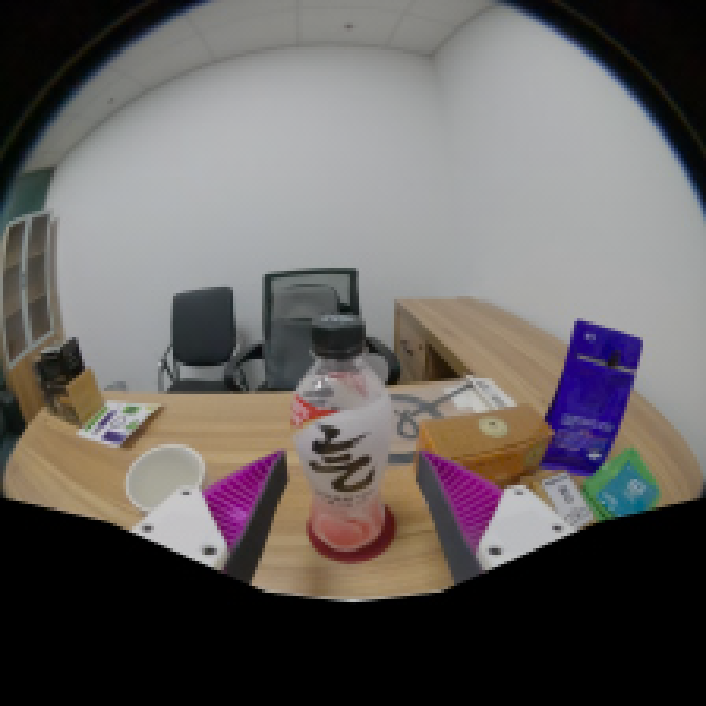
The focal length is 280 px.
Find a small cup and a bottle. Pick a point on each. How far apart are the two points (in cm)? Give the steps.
Small cup: pixel (152, 477), depth ≈ 20.0 cm
Bottle: pixel (341, 411), depth ≈ 14.7 cm
Difference in the image plane ≈ 22.0 cm
Depth difference = 20.0 − 14.7 = 5.3 cm
Distance = √(difference in the image plane² + depth difference²) = √(22.0² + 5.3²) = 22.6 cm
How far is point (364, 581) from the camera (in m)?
0.177
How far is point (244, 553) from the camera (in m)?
0.072
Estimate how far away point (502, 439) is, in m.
0.241
